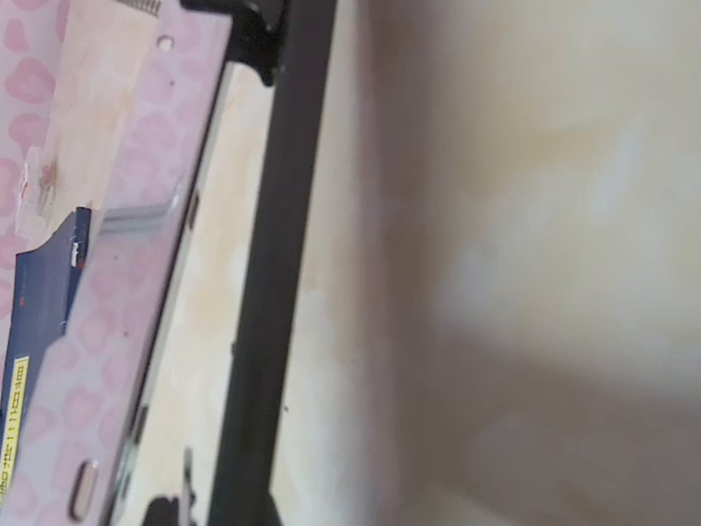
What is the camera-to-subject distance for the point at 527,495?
9.0 centimetres

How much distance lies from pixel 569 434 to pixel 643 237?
25 millimetres

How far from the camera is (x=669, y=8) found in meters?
0.081

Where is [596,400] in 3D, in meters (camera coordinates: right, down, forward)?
(0.029, 0.016, 0.084)

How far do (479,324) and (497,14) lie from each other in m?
0.048

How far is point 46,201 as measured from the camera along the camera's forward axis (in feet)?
1.509

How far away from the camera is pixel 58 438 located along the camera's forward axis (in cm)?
7.4

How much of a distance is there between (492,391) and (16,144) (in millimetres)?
688

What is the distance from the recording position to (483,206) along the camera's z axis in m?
0.100

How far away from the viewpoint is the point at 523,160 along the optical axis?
3.74 inches

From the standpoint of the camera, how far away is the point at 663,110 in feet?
0.265

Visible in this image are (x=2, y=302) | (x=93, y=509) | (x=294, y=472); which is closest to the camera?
(x=93, y=509)

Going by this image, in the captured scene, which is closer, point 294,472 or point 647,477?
point 647,477

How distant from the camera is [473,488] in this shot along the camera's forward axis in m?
0.097

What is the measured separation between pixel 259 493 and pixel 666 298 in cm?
5.3

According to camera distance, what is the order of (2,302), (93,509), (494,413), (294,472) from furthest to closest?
1. (2,302)
2. (294,472)
3. (494,413)
4. (93,509)

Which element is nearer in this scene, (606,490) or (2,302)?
(606,490)

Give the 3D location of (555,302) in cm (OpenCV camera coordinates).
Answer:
(2.6, 0.5, 8.9)

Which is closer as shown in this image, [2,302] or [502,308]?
[502,308]

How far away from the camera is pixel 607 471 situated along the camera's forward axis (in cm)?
8.2

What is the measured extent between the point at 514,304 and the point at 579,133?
0.080ft

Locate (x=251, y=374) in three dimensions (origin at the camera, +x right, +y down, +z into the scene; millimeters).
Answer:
(-14, 13, 75)
